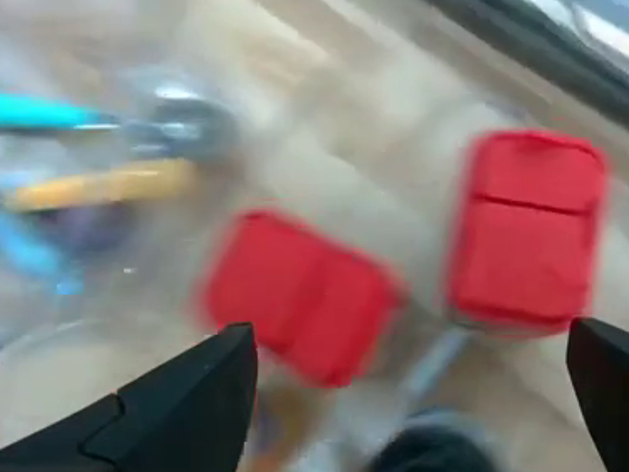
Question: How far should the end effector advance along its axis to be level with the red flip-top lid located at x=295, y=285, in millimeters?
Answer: Around 72 millimetres

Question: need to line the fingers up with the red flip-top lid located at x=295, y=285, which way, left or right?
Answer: Left

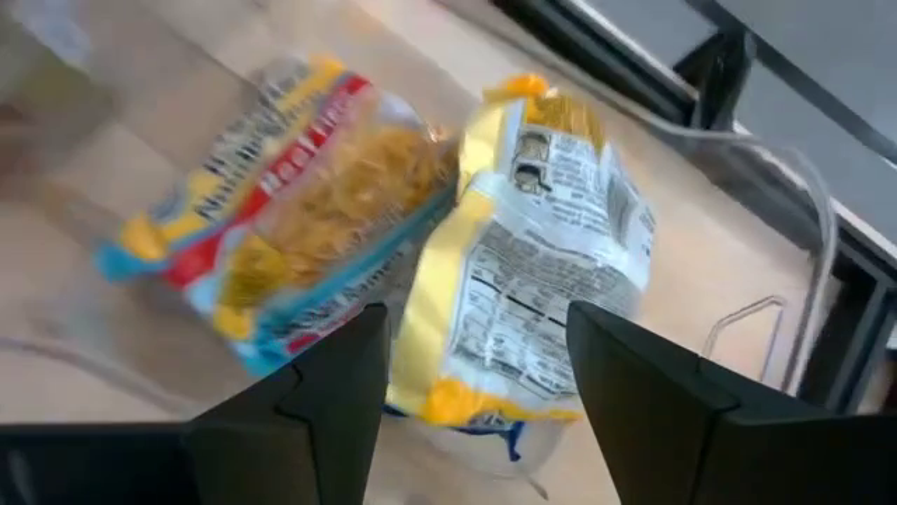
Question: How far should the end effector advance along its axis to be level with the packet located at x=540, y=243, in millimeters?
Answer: Around 31 millimetres

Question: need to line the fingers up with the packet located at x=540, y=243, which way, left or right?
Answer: Right

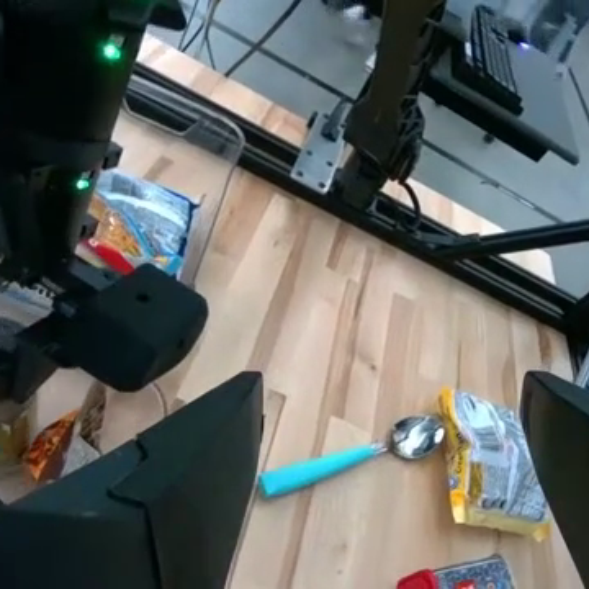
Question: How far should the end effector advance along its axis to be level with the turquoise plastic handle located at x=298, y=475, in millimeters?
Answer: Around 247 millimetres

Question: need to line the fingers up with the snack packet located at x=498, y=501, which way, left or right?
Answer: Right

